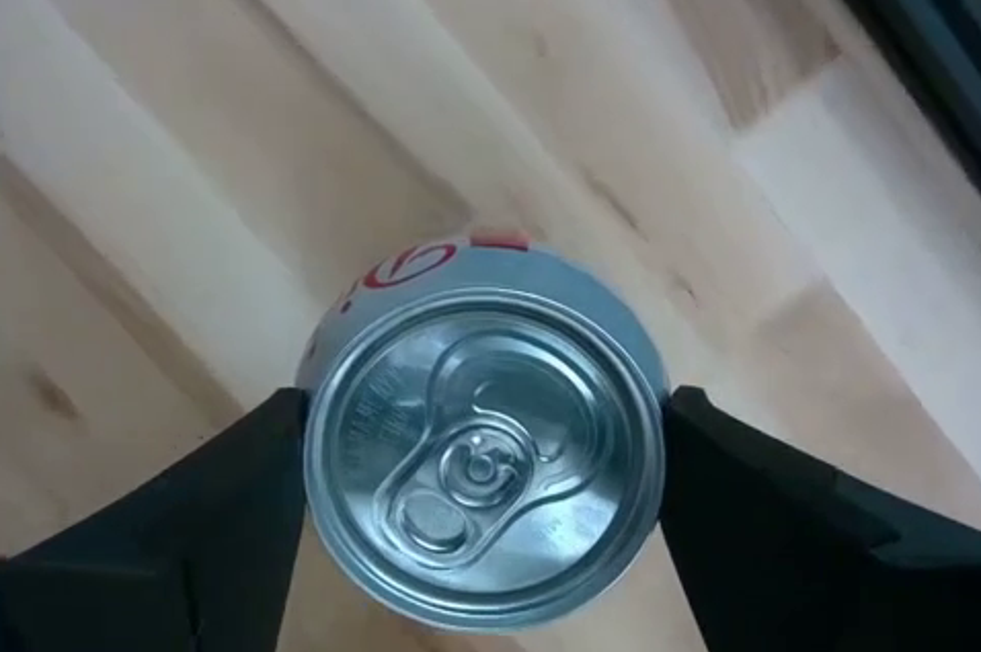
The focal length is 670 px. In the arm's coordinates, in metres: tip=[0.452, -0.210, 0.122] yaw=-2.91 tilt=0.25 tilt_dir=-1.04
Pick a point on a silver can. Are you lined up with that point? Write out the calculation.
Silver can: pixel (483, 456)
Spot straight below the gripper: (494, 427)
Error right in the picture ≈ -0.002 m
Error up in the picture ≈ -0.003 m
Picture right, in the arm's axes = (cos(yaw), sin(yaw)) = (cos(-2.91), sin(-2.91)) = (-0.973, -0.230)
Picture up, in the arm's axes = (-sin(yaw), cos(yaw)) = (0.230, -0.973)
Move = error right × picture right + error up × picture up = -0.002 × (-0.973, -0.230) + (-0.003) × (0.230, -0.973) = (0.001, 0.003) m
Target = tip + move = (0.452, -0.210) + (0.001, 0.003) = (0.453, -0.207) m
Distance to move = √(0.001² + 0.003²) = 0.003 m
Lined up (within 0.02 m)? 0.003 < 0.02, so yes
